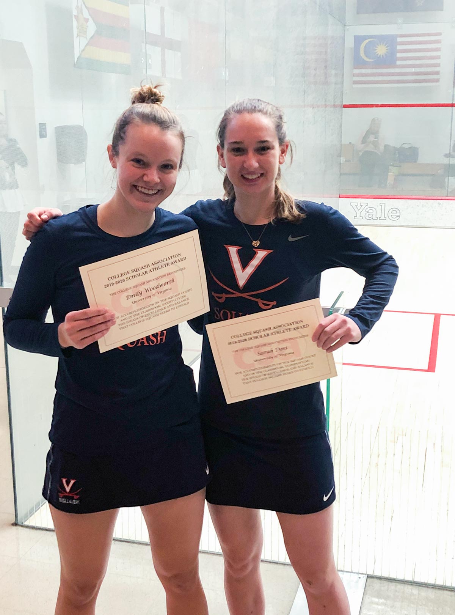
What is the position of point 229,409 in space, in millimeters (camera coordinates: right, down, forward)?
(5, 208, 1416)

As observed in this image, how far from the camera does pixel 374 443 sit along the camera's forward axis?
6.76ft

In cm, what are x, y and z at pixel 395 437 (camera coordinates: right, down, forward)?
(50, 38, 206)

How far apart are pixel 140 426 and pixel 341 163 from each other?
300 inches

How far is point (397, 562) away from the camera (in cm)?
206

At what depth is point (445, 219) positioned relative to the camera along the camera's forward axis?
841 cm

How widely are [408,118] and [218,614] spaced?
7.33 metres

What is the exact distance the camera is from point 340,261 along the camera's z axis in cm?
141

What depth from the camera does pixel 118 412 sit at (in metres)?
1.31

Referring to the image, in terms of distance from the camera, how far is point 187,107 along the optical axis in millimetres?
3594

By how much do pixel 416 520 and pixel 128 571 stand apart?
35.4 inches

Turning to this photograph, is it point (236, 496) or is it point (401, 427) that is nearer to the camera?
point (236, 496)

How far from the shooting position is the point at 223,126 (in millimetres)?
1390

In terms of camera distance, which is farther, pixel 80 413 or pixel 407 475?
pixel 407 475

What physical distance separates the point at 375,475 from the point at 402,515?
137 millimetres

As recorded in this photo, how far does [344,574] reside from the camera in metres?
2.09

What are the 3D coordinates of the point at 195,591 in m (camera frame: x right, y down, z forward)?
(-0.06, 0.57, 1.41)

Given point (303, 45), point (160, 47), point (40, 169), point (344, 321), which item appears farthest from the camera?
point (303, 45)

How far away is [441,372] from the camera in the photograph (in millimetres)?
3287

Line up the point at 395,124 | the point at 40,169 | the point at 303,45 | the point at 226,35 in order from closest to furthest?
the point at 40,169
the point at 226,35
the point at 303,45
the point at 395,124

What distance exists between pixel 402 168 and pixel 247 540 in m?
7.56

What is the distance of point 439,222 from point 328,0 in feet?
9.47

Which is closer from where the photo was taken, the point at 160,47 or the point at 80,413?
the point at 80,413
